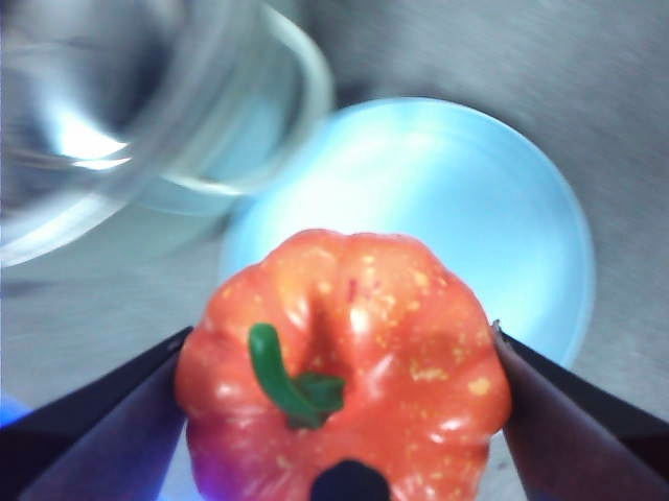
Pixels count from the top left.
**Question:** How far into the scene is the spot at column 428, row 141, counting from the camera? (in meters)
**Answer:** About 0.283 m

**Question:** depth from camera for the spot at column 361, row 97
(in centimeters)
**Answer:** About 29.3 cm

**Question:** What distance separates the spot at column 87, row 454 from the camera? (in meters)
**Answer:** About 0.087 m

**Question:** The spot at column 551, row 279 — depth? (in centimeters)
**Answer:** About 28.3 cm

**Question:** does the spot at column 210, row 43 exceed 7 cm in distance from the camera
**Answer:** Yes

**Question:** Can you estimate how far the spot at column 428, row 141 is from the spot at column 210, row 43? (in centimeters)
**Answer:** About 15.6 cm

